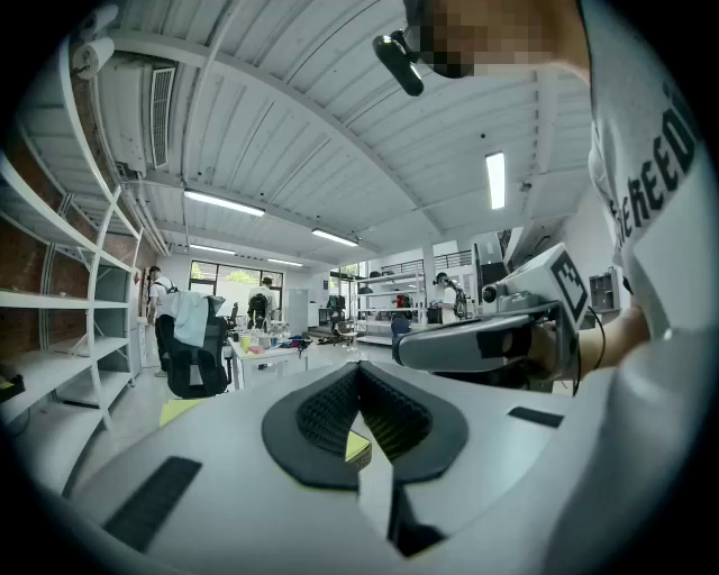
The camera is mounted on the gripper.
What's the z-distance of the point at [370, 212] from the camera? Its depth is about 3.13 m.
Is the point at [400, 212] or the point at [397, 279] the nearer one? The point at [400, 212] is closer.
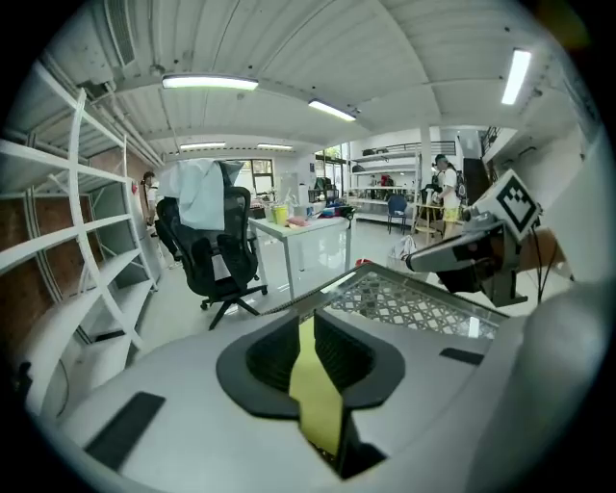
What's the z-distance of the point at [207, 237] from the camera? Its depth is about 0.76 m.
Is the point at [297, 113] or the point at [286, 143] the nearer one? The point at [297, 113] is closer.
